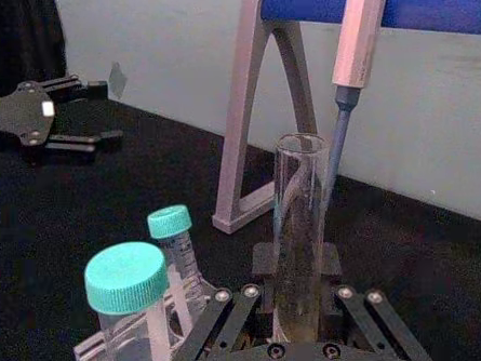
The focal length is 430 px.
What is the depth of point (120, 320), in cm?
17.5
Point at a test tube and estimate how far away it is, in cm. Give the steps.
Location: (124, 275)
Endpoints: (99, 315), (163, 307)
Size in pixels = sqrt((163 - 99)^2 + (315 - 307)^2) = 64 px
Actual size ≈ 2.6 cm
Distance from the camera = focal length * actual size / size in pixels = 430 * 2.6 / 64 = 17.5 cm
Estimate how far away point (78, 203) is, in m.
0.472
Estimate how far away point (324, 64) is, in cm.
50.1
